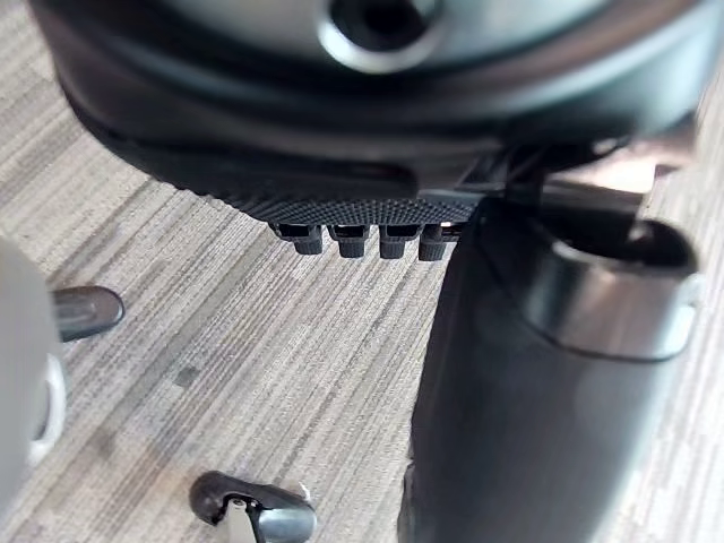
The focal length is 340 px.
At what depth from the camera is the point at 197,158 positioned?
1.93 inches

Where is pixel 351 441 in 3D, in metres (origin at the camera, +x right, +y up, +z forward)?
(-0.043, -0.264, 0.590)

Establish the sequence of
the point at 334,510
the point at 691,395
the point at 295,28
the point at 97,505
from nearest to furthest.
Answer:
the point at 295,28 < the point at 97,505 < the point at 334,510 < the point at 691,395

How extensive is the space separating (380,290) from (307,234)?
1.667 feet

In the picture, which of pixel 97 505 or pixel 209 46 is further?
pixel 97 505

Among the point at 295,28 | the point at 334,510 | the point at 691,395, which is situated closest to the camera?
the point at 295,28

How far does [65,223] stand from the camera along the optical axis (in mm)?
481

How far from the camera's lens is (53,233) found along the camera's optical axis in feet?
1.561

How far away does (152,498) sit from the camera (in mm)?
486

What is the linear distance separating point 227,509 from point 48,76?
0.697 meters

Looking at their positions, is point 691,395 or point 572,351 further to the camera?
point 691,395

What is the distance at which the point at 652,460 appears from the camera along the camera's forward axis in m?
0.845

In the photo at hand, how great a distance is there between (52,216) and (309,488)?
566mm

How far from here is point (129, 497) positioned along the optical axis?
477mm

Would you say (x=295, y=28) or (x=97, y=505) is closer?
(x=295, y=28)

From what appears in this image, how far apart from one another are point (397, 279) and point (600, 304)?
1.999 ft

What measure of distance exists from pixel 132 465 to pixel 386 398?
0.396m

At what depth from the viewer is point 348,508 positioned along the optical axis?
577 mm

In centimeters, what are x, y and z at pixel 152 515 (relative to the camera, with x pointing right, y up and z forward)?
(-32.4, -32.5, 48.5)

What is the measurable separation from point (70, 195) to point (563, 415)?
0.664 metres

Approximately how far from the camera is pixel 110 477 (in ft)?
1.548

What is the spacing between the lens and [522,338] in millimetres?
44

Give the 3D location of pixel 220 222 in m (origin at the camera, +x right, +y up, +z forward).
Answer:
(-0.255, 0.112, 0.550)
